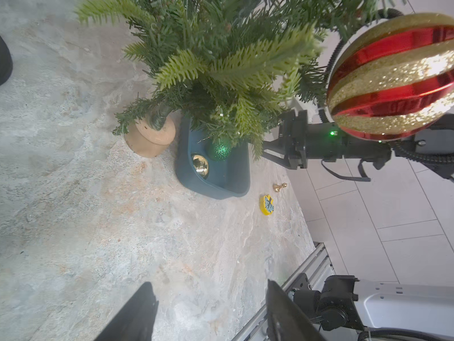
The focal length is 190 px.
Operator: Given the wrist camera frame, should the end effector be moved up or down to point directly at the red-and-gold ornament at (401,74)?
Robot: up
Operator: How far does the TCP still need to travel forward to reach the level of the green glitter ornament at (216,154)?
Robot: around 352 mm
Operator: How much reach is still needed along the approach axis to get level with the red-and-gold ornament at (401,74)?
Robot: around 87 mm
